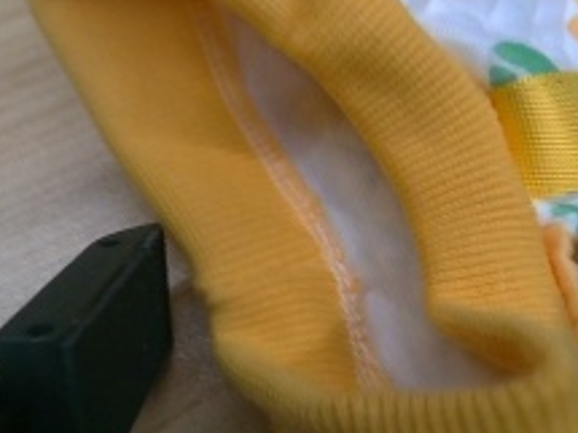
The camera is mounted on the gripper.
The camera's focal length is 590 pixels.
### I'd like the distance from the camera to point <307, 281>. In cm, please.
Approximately 7.9cm

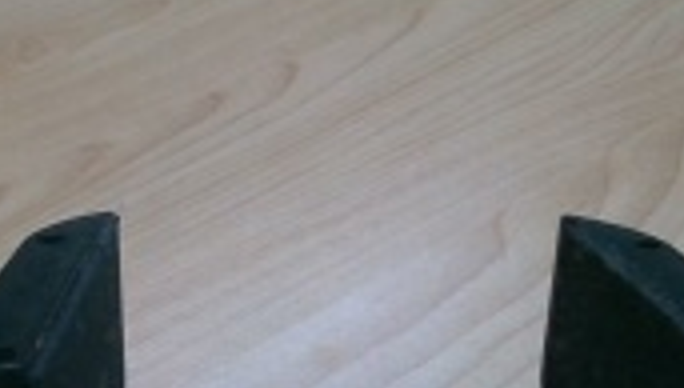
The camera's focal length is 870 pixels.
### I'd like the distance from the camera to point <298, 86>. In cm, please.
Approximately 32.2cm

